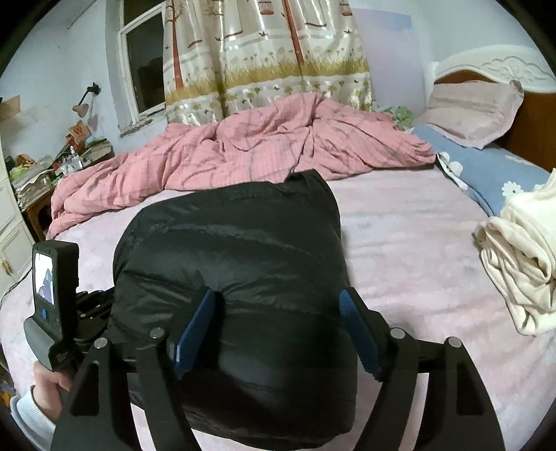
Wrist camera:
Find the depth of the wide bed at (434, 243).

10.1 inches.

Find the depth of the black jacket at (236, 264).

4.8 inches.

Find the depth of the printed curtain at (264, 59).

32.0 inches.

